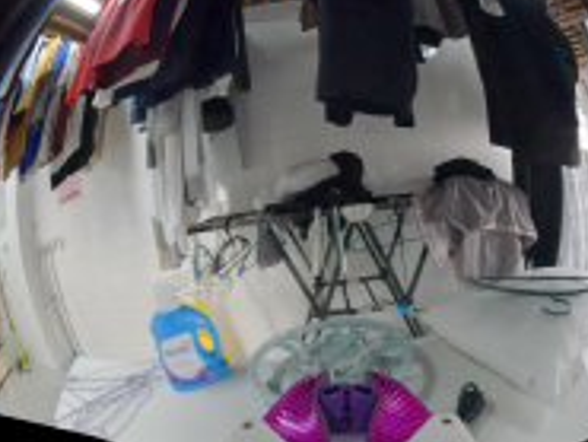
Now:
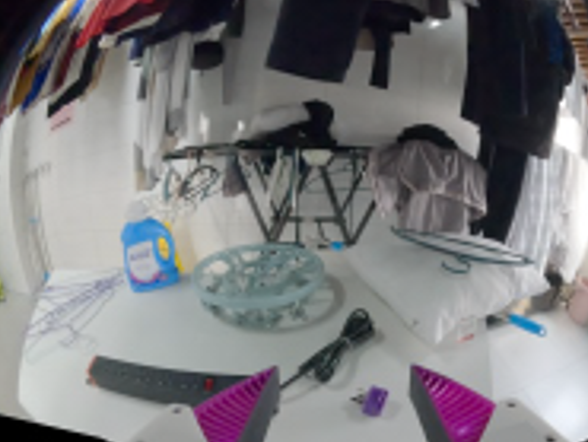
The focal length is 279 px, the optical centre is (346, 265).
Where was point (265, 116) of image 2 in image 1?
[292, 175]
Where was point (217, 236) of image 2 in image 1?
[257, 311]
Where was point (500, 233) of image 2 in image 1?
[551, 255]
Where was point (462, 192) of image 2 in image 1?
[511, 222]
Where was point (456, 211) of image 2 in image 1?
[508, 244]
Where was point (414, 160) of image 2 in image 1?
[459, 198]
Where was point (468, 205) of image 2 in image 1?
[519, 234]
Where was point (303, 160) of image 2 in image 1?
[343, 218]
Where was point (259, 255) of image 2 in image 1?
[323, 336]
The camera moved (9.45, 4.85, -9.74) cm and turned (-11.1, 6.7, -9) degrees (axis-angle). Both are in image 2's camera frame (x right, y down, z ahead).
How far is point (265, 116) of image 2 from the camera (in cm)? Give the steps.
Same point in image 1: (292, 175)
Lens distortion: too large to triangulate
Depth ≈ 120.8 cm
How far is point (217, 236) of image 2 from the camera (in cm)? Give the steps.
Same point in image 1: (257, 311)
Lens distortion: too large to triangulate
Depth ≈ 173.0 cm
